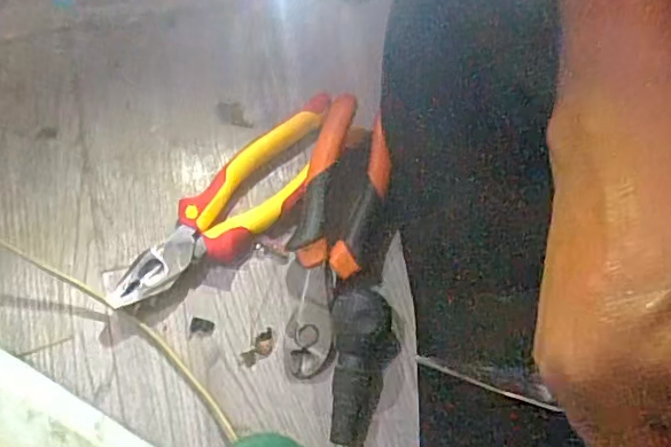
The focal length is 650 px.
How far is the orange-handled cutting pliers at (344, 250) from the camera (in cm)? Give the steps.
Edge pixels: (378, 115), (306, 379)
Actual size parallel to the image plane ≈ 17.7 cm
Size in the image = √((378 − 306)² + (379 − 115)²) = 274 px
Distance = focal length × actual size / size in the image = 650 × 17.7 / 274 = 42.0 cm
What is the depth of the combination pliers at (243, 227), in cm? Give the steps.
Edge pixels: (112, 305), (356, 99)
Actual size parallel to the image plane ≈ 21.6 cm
Size in the image = √((356 − 112)² + (305 − 99)²) = 319 px
Distance = focal length × actual size / size in the image = 650 × 21.6 / 319 = 44.0 cm
